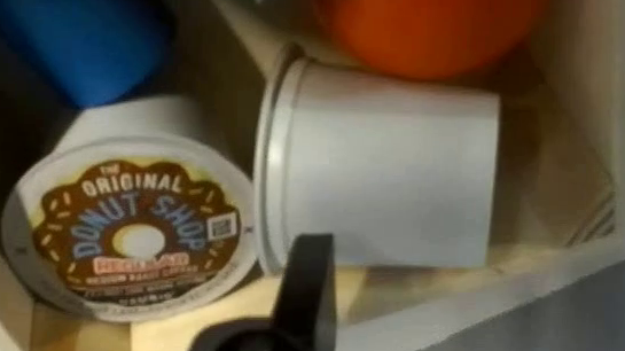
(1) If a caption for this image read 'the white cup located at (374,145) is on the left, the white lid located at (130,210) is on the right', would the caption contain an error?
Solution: Yes
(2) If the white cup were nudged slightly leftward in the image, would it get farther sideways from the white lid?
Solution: No
